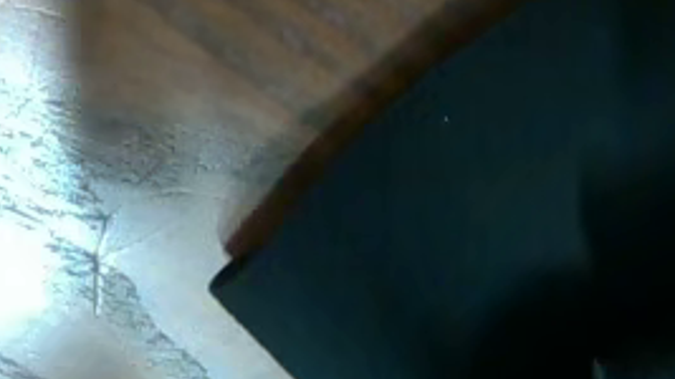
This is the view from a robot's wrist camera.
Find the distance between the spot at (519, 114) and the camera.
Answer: 165 mm
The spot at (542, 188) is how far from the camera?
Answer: 170 mm
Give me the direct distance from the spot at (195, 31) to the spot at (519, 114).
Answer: 65 mm
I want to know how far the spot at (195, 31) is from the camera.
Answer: 155 mm
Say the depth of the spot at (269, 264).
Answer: 172 mm
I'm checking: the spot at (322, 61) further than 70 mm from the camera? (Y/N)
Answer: Y
